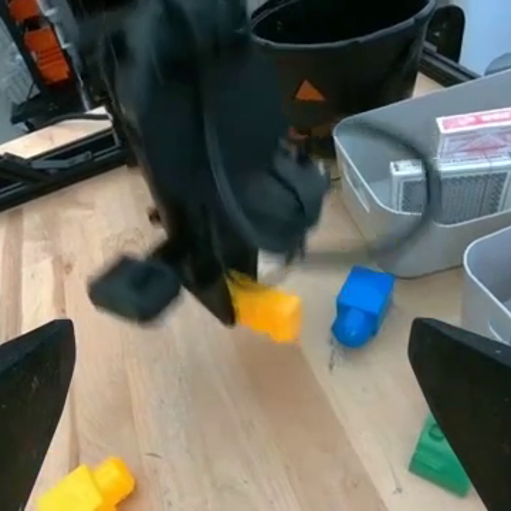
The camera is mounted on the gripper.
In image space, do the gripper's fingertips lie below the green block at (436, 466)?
No.
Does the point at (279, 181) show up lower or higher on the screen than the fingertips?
Higher.
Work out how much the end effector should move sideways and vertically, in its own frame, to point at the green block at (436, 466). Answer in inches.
Right 5.2 inches / down 6.0 inches.
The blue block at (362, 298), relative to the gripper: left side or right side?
Right.
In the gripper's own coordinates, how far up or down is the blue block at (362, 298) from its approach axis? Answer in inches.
Down 3.6 inches.
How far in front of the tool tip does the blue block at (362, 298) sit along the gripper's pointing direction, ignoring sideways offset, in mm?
Approximately 210 millimeters.
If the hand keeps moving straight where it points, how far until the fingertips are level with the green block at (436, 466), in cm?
Approximately 11.3 centimeters.
